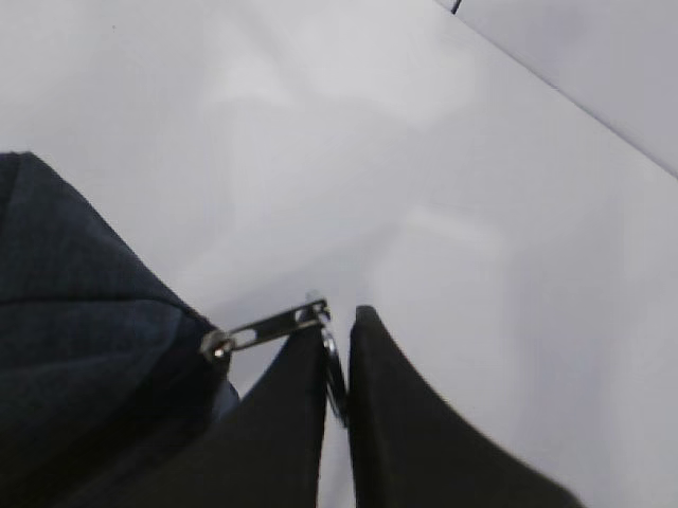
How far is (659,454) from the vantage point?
29.5cm

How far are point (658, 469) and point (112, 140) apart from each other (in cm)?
37.3

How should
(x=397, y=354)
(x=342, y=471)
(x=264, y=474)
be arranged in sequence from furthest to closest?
(x=342, y=471), (x=397, y=354), (x=264, y=474)

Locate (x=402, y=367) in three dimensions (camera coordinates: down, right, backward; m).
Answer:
(0.023, 0.011, -0.090)

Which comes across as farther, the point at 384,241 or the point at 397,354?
the point at 384,241

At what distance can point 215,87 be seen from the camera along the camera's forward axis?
0.34m

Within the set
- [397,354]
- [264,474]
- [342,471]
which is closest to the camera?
[264,474]

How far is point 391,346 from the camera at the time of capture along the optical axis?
0.10 metres

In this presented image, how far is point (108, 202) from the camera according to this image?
0.31 m

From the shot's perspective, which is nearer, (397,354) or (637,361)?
(397,354)

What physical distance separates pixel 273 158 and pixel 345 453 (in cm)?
18.1

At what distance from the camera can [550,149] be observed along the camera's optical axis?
35.8cm

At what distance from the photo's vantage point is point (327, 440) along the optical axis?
0.918 ft

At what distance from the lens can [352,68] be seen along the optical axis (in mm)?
362

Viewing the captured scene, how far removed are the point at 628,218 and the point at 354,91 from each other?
0.20 m

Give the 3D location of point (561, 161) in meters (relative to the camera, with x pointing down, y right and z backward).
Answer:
(-0.050, 0.150, -0.355)

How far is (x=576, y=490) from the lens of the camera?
28.4cm

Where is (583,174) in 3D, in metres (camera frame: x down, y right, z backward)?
(-0.041, 0.164, -0.354)

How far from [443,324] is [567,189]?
5.07 inches

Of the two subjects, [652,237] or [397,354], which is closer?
[397,354]

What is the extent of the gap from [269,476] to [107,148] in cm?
30.7

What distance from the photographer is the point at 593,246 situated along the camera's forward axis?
33.6 cm

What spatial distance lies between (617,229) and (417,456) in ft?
1.07
